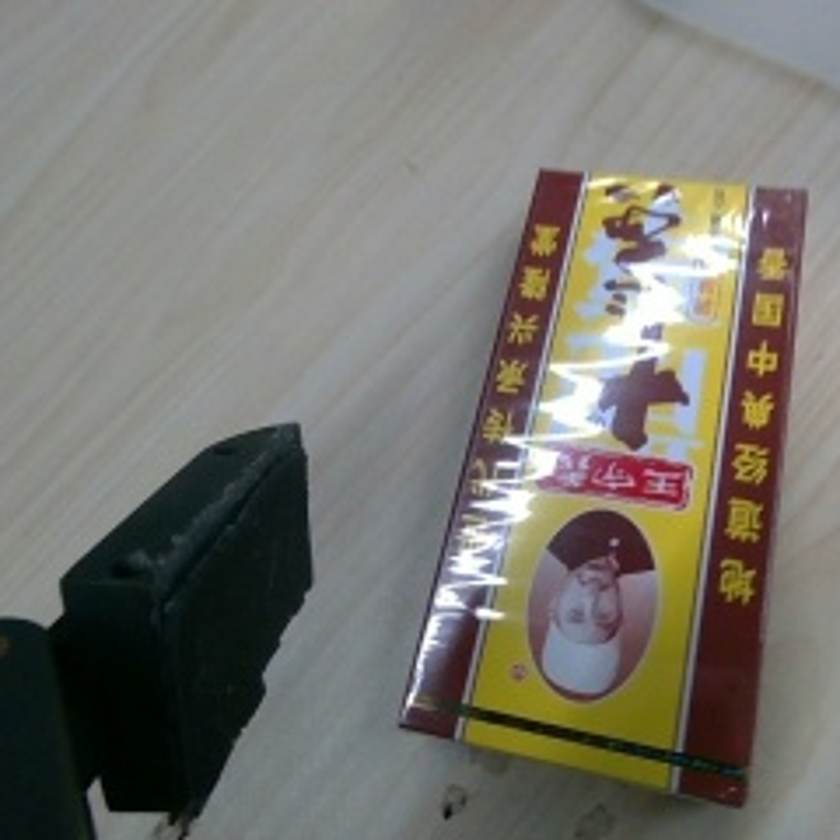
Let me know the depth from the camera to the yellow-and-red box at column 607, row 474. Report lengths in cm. Looks like 14.2 centimetres.
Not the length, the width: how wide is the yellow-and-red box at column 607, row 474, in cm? Probably around 5.8 centimetres.
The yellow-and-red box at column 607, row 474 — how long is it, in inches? Somewhere around 4.6 inches.
